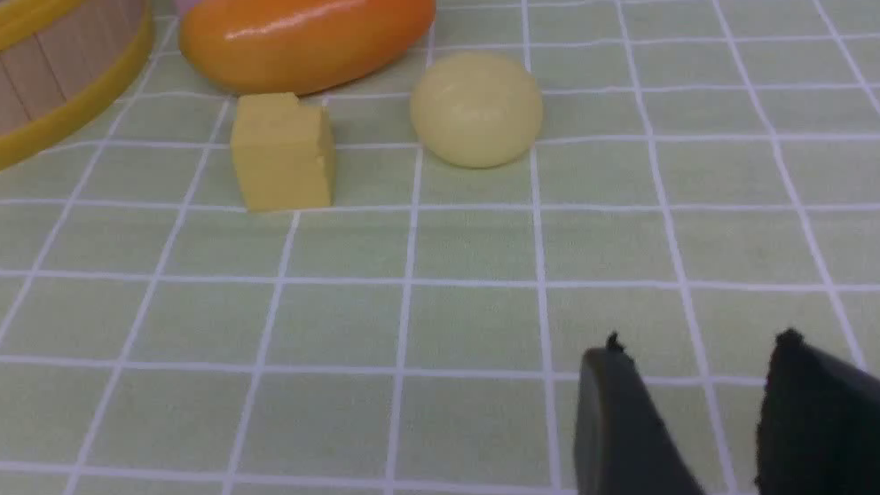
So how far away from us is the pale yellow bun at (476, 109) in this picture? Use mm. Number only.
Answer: 321
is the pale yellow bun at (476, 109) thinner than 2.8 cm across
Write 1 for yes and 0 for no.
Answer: 0
